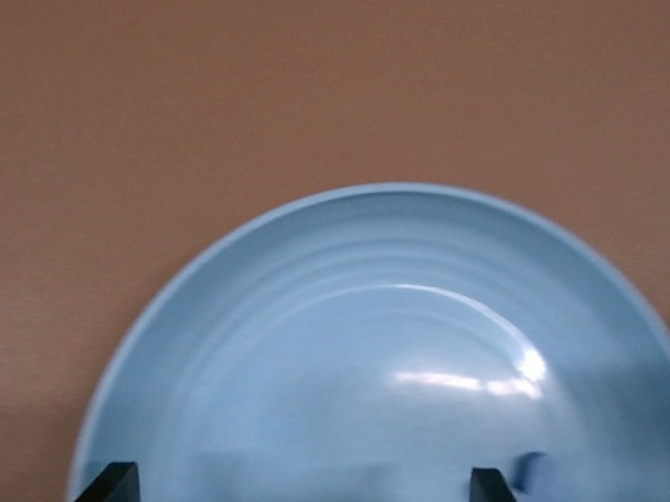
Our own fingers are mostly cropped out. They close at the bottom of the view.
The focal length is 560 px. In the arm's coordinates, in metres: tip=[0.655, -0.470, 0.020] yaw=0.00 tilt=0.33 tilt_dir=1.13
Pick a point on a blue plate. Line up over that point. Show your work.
Blue plate: pixel (380, 340)
Where the gripper would land: (301, 484)
Error right in the image ≈ 0.027 m
Error up in the image ≈ 0.047 m
Image right, in the arm's axes = (cos(yaw), sin(yaw)) = (cos(0.00), sin(0.00)) = (1.000, 0.000)
Image up, in the arm's axes = (-sin(yaw), cos(yaw)) = (0.000, 1.000)
Move = error right × image right + error up × image up = 0.027 × (1.000, 0.000) + 0.047 × (0.000, 1.000) = (0.027, 0.047) m
New position = tip + move = (0.655, -0.470) + (0.027, 0.047) = (0.682, -0.423) m
Distance to move = √(0.027² + 0.047²) = 0.054 m
Lined up to begin with (within 0.02 m)? 0.054 ≥ 0.02, so no
